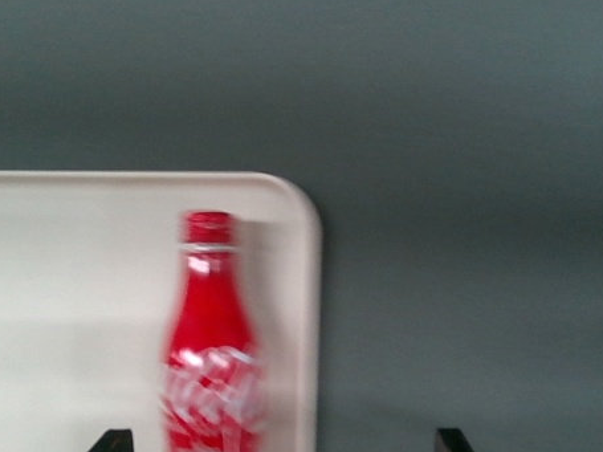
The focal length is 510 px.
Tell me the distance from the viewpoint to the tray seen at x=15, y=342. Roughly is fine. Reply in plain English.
The depth of the tray seen at x=15, y=342 is 312 mm.

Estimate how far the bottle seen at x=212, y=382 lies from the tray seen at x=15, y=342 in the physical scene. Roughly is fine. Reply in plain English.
Measured in 3D, the distance from the tray seen at x=15, y=342 to the bottle seen at x=212, y=382 is 147 mm.

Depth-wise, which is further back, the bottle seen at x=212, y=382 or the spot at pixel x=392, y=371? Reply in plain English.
Comparing the spot at pixel x=392, y=371 and the bottle seen at x=212, y=382, the more distant object is the spot at pixel x=392, y=371.

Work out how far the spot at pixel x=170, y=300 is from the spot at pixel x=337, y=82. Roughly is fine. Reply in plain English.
Taking depth into account, the spot at pixel x=170, y=300 and the spot at pixel x=337, y=82 are 162 mm apart.

